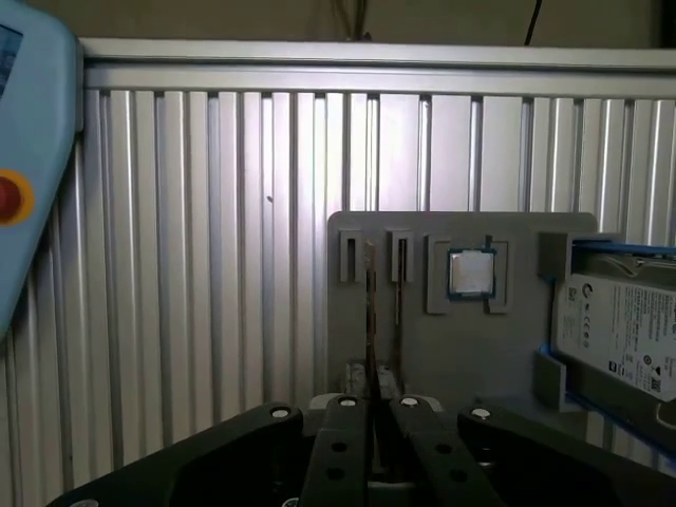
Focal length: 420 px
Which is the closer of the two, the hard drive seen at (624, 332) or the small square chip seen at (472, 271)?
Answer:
I'd say the hard drive.
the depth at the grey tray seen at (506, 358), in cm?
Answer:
Looks like 32 centimetres.
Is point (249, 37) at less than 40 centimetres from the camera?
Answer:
yes
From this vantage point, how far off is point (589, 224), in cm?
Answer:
That's 32 centimetres.
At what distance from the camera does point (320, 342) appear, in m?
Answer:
I'd estimate 0.32 metres.
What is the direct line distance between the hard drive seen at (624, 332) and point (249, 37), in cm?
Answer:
I'd say 34 centimetres.
